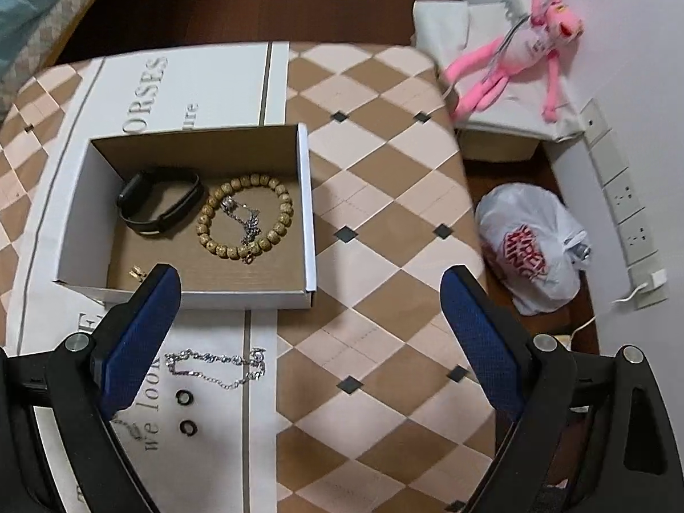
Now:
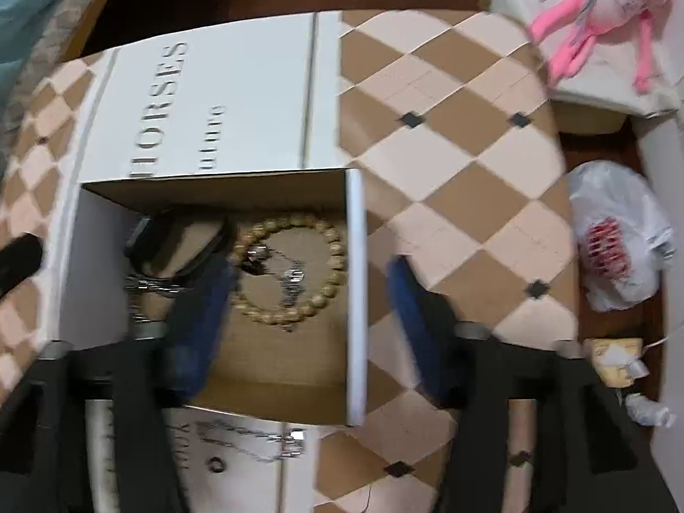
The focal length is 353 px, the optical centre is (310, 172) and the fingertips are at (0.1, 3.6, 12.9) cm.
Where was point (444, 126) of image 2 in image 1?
[364, 122]
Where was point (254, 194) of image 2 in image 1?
[222, 158]
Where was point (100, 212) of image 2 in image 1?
[99, 169]
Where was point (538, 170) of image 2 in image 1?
[437, 150]
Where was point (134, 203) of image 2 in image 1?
[126, 165]
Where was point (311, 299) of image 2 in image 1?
[267, 235]
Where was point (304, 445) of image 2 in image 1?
[264, 366]
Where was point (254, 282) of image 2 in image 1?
[221, 227]
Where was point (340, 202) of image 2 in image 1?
[290, 160]
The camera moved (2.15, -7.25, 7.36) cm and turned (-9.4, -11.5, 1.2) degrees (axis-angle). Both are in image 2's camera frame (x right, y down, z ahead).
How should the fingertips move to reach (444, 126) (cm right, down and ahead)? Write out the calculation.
In image 1: (364, 122)
Lens distortion: small
With the camera's turn undone = (364, 122) rotated by (9.4, 11.5, -1.2) degrees = (442, 54)
Shift in y = 54 - 126 = -72 px
Pixels from centre = 54 - 172 = -118 px
Depth = (focal length * move down - pixels from centre * move ahead) / shift = (353 * (-7.25) - (-118) * 7.36) / (-72) = (-2559.25 - (-868.48)) / (-72) = -1690.77 / (-72) = 23.5 cm
Right of the camera: about 9.4 cm
Down from the camera: about -3.2 cm
From the fingertips = (right, down, depth) - fingertips = (9.4, -3.2, 23.5) - (0.1, 3.6, 12.9) = (9.3, -6.8, 10.6) cm
Would closing now pinch that exact spot? no
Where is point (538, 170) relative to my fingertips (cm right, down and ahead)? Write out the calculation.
In image 1: (437, 150)
Lens distortion: significant, but it mostly cancels in the depth
With the camera's turn undone = (437, 150) rotated by (9.4, 11.5, -1.2) degrees = (528, 81)
Shift in y = 81 - 170 = -89 px
Pixels from centre = 81 - 172 = -91 px
Depth = (focal length * move down - pixels from centre * move ahead) / shift = (353 * (-7.25) - (-91) * 7.36) / (-89) = (-2559.25 - (-669.76)) / (-89) = -1889.49 / (-89) = 21.2 cm
Right of the camera: about 16.1 cm
Down from the camera: about -0.1 cm
From the fingertips = (right, down, depth) - fingertips = (16.1, -0.1, 21.2) - (0.1, 3.6, 12.9) = (16.0, -3.7, 8.3) cm
Would closing now pinch that exact spot? no
